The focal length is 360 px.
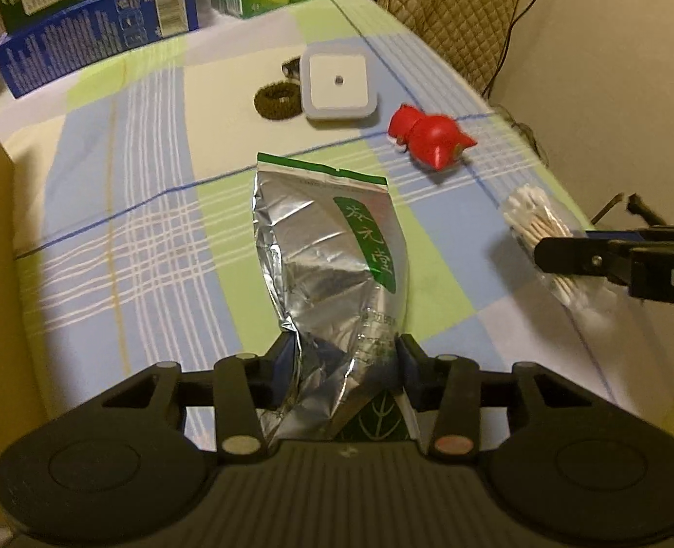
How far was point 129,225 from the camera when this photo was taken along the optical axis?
24.0 centimetres

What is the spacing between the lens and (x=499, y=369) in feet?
0.709

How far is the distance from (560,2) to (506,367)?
830mm

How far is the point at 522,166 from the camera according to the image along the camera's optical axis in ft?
1.003

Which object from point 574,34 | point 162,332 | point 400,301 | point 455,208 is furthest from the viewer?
point 574,34

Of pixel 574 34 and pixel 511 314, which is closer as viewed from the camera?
pixel 511 314

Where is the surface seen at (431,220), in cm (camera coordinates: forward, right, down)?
(26.7, 7.1, -4.0)

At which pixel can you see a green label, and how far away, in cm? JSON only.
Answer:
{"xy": [365, 244], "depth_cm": 14.8}

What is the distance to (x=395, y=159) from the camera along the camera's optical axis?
0.956 ft

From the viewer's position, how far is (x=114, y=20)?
11.55 inches

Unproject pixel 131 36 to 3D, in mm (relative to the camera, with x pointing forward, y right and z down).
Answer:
(324, -260, -288)

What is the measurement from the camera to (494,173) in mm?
296

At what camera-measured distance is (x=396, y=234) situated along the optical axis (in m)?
0.162

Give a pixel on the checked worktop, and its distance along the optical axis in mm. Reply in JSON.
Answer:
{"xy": [129, 218], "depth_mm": 243}

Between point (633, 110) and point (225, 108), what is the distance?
0.776 m

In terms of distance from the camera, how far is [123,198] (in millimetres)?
250

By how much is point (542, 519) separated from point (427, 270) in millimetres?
214

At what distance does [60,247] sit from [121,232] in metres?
0.059
